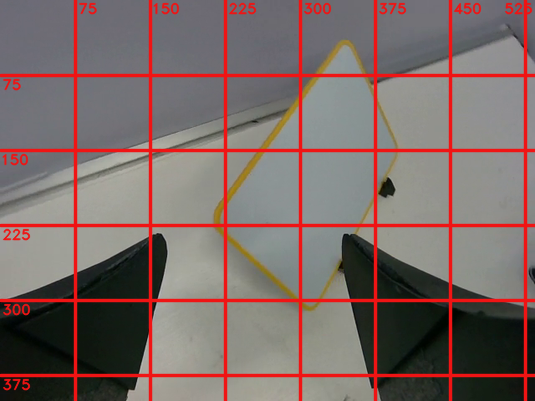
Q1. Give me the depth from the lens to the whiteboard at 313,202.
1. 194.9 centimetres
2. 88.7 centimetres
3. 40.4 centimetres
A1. 3.

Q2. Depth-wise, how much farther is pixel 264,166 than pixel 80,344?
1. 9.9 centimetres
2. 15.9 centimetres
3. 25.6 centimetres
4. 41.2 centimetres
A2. 3.

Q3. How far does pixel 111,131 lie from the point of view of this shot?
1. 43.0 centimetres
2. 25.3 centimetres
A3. 1.

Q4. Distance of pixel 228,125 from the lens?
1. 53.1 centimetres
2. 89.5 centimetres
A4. 1.

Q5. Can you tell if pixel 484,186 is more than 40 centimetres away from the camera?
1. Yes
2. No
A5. 1.

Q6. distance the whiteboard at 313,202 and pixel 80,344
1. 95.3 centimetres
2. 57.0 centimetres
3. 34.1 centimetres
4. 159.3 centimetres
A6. 3.

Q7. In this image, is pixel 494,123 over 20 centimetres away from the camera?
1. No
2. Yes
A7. 2.

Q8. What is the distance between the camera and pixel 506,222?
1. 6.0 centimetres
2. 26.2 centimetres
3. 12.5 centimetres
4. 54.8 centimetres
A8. 4.

